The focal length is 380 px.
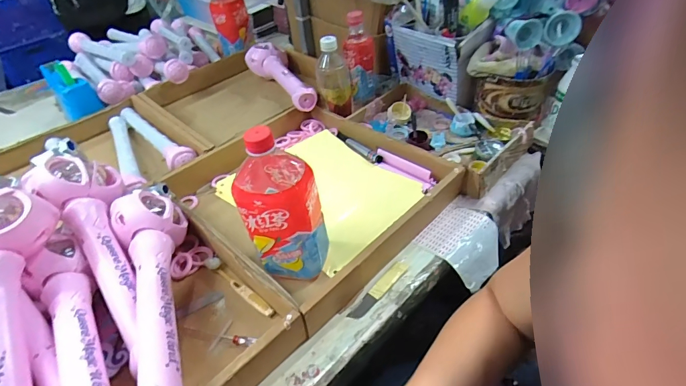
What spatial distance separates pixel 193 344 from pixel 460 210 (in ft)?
1.39

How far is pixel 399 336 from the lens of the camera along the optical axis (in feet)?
1.75

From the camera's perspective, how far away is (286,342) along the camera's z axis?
457 mm

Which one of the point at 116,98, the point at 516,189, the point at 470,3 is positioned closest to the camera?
the point at 516,189

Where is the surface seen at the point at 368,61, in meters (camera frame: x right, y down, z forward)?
(0.050, -0.261, 0.764)

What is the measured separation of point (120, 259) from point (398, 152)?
0.45 meters

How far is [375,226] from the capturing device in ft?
1.95

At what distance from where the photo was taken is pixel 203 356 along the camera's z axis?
1.478 ft

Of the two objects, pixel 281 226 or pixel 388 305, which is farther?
pixel 388 305

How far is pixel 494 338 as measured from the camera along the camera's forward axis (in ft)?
1.21

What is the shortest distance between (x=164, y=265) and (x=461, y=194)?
0.45m

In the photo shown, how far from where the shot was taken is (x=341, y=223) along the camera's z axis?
595mm

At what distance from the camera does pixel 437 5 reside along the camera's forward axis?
2.497 feet

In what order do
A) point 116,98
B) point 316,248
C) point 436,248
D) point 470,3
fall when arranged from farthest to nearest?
point 116,98 > point 470,3 > point 436,248 > point 316,248

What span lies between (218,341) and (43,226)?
0.24 meters

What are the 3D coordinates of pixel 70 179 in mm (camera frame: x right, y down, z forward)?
(-362, -17, 511)

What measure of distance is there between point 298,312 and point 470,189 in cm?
35.0

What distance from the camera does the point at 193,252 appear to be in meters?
0.57

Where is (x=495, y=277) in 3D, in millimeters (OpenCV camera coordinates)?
(166, 92, 419)

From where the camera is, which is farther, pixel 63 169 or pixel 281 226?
pixel 63 169

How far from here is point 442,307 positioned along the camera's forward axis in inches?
21.25

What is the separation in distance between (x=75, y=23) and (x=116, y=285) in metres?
1.50

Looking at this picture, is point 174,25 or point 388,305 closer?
point 388,305
